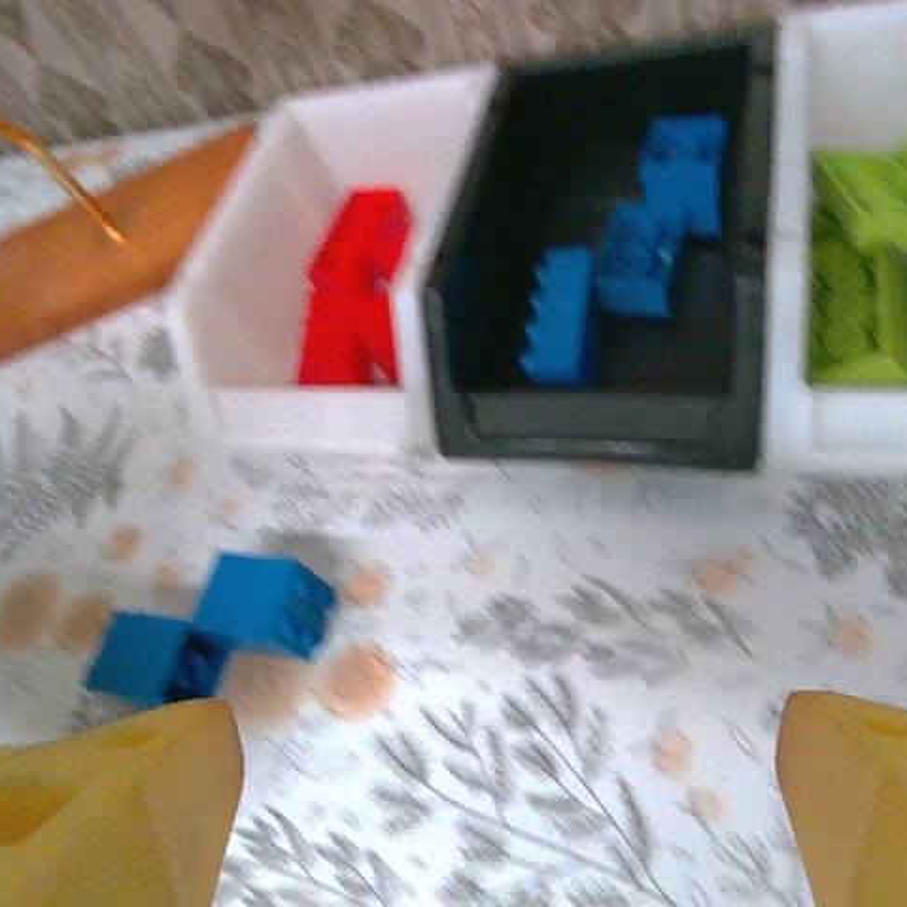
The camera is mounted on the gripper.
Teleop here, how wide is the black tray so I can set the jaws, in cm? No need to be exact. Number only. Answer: 12
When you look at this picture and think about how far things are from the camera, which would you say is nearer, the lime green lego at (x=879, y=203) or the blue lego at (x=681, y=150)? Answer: lime green lego
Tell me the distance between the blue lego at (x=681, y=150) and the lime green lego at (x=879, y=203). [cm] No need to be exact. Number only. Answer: 9
